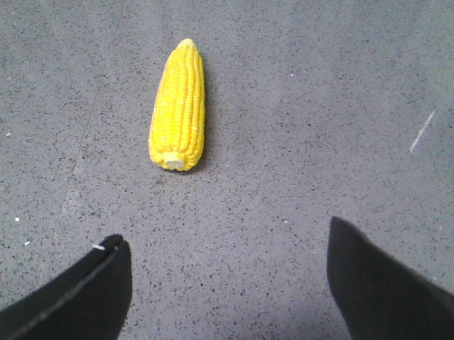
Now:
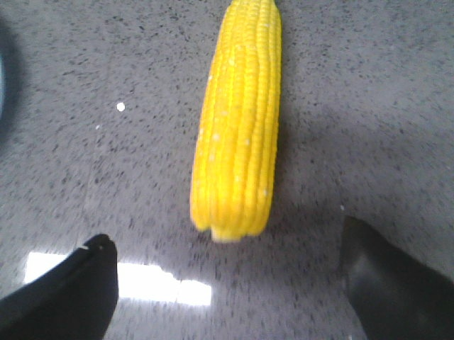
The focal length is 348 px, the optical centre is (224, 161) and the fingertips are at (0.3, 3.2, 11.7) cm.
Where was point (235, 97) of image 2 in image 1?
[174, 84]
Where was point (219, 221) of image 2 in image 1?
[167, 144]
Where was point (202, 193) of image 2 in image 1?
[155, 131]
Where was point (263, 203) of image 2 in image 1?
[195, 134]
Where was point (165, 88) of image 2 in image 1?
[133, 105]
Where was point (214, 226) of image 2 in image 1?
[164, 149]
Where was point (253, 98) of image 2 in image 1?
[185, 84]
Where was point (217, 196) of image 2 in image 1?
[164, 129]
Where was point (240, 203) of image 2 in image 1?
[179, 131]
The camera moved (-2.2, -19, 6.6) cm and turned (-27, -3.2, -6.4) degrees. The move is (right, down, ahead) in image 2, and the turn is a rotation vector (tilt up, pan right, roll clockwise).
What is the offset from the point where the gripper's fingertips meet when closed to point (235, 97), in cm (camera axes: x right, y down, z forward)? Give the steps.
In image 1: (174, 84)
Lens distortion: small
Without the rotation = (174, 84) rotated by (27, 3.2, 6.4) degrees = (205, -130)
Parallax in y = -130 - 97 = -227 px
Pixels from centre = -130 - 161 = -291 px
Depth = (focal length × move down - pixels from centre × move ahead) / parallax = (348 × (-19) - (-291) × 6.6) / (-227) = (-6612 - (-1920.6)) / (-227) = -4691.4 / (-227) = 20.7 cm
Right of the camera = (x - centre x) × depth / focal length = (235 - 224) × 20.7 / 348 = 0.7 cm
Down from the camera = (y - centre y) × depth / focal length = (97 - 161) × 20.7 / 348 = -3.8 cm
From the fingertips = (right, down, depth) - fingertips = (0.7, -3.8, 20.7) - (0.3, 3.2, 11.7) = (0.4, -7.0, 9.0) cm
Would closing now pinch that exact spot? no
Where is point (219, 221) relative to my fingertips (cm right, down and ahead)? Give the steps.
In image 1: (167, 144)
Lens distortion: small
Without the rotation = (167, 144) rotated by (27, 3.2, 6.4) degrees = (193, -44)
Parallax in y = -44 - 221 = -265 px
Pixels from centre = -44 - 161 = -205 px
Depth = (focal length × move down - pixels from centre × move ahead) / parallax = (348 × (-19) - (-205) × 6.6) / (-265) = (-6612 - (-1353)) / (-265) = -5259 / (-265) = 19.8 cm
Right of the camera = (x - centre x) × depth / focal length = (219 - 224) × 19.8 / 348 = -0.3 cm
Down from the camera = (y - centre y) × depth / focal length = (221 - 161) × 19.8 / 348 = 3.4 cm
From the fingertips = (right, down, depth) - fingertips = (-0.3, 3.4, 19.8) - (0.3, 3.2, 11.7) = (-0.6, 0.2, 8.1) cm
Would closing now pinch that exact spot? no
